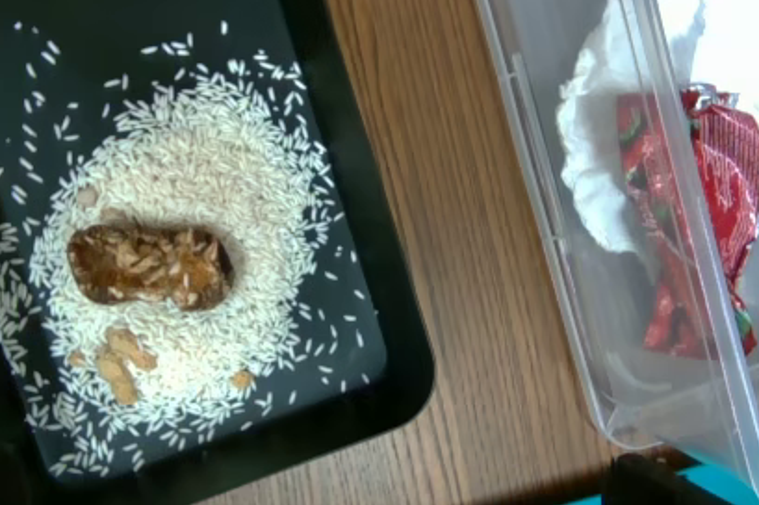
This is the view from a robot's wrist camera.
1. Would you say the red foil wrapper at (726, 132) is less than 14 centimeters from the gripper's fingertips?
No.
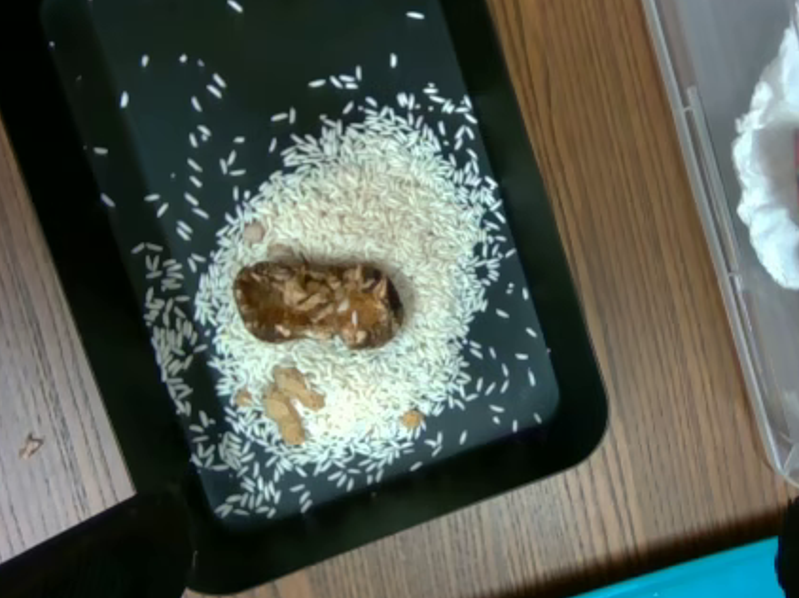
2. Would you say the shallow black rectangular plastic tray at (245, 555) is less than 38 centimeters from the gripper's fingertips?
Yes.
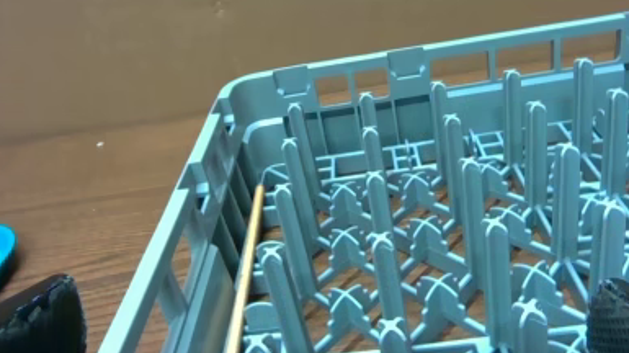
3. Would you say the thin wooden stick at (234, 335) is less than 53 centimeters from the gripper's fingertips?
Yes.
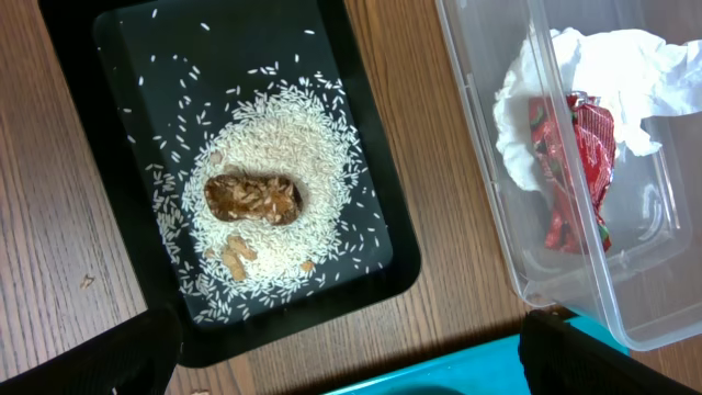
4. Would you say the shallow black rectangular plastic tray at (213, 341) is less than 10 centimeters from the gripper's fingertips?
No.
